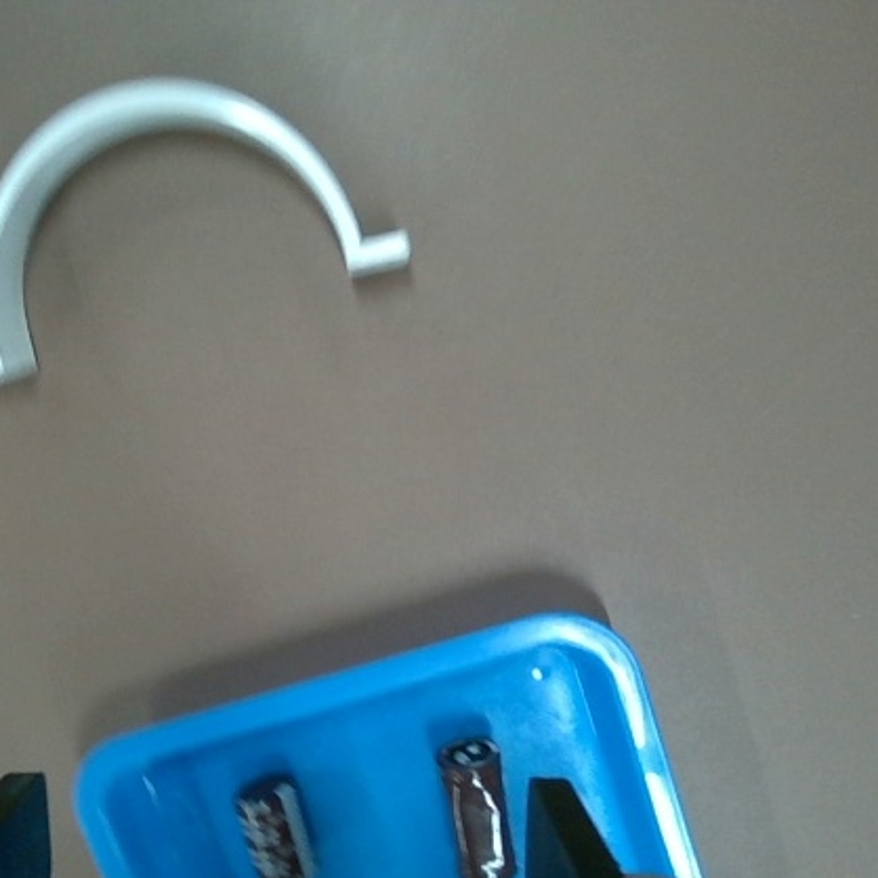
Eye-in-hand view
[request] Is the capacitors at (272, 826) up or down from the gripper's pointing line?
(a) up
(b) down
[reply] (b)
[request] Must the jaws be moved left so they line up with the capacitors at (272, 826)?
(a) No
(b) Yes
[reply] (b)
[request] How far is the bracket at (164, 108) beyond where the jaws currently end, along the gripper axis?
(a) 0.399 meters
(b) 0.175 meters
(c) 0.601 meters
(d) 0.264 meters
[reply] (b)
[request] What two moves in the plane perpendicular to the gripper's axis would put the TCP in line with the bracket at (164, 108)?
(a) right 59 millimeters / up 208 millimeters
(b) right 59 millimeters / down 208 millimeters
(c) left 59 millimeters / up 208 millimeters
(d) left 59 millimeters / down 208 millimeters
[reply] (c)
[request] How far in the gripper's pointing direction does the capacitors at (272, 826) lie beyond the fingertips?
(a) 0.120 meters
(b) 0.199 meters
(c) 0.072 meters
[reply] (b)
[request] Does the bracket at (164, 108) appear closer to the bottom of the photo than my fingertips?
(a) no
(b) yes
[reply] (a)
